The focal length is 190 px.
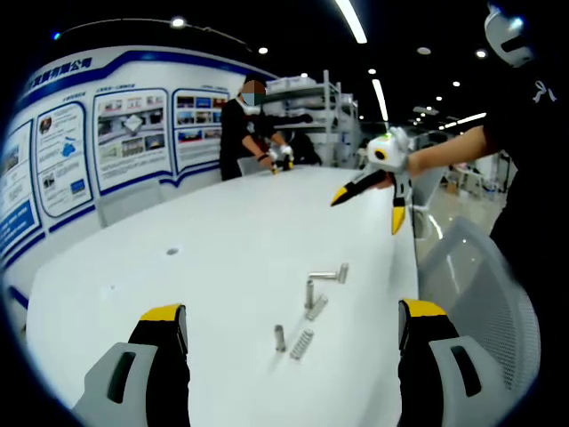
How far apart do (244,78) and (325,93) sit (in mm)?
1545

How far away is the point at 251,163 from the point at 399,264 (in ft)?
4.704

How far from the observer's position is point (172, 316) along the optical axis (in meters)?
0.077

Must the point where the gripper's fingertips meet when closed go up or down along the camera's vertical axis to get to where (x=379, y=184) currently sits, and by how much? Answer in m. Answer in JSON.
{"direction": "up", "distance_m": 0.135}

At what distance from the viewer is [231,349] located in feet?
0.723

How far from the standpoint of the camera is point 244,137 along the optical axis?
134.3 centimetres

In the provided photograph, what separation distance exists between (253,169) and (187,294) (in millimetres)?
1408

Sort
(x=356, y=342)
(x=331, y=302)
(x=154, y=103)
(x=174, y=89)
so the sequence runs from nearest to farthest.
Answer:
(x=356, y=342)
(x=331, y=302)
(x=154, y=103)
(x=174, y=89)

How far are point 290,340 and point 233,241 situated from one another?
33.8cm

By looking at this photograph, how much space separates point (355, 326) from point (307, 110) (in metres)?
2.657

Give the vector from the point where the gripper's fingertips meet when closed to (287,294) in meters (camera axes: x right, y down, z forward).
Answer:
(-0.007, 0.084, 0.218)

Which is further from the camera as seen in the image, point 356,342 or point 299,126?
point 299,126

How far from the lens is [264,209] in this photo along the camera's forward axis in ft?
2.436

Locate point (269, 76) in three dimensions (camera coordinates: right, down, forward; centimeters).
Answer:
(-38.5, -277.4, 294.1)

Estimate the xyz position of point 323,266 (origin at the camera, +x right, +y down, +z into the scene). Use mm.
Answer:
(75, 107, 406)

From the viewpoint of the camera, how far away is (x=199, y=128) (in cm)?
208.7

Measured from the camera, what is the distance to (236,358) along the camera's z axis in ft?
0.675

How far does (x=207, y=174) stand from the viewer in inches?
94.21

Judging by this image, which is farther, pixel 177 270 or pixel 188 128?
pixel 188 128

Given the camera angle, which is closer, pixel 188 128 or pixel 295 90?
pixel 188 128

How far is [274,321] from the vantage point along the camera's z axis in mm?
274

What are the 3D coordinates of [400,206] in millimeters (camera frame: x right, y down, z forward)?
(182, -19, 271)

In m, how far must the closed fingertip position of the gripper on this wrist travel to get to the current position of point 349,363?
0.182

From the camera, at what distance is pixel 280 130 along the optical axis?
260.5cm

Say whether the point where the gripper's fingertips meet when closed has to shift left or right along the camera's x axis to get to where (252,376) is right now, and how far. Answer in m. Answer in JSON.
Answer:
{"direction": "left", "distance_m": 0.053}

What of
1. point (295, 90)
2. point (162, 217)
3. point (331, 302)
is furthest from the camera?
point (295, 90)

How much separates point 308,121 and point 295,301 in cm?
243.5
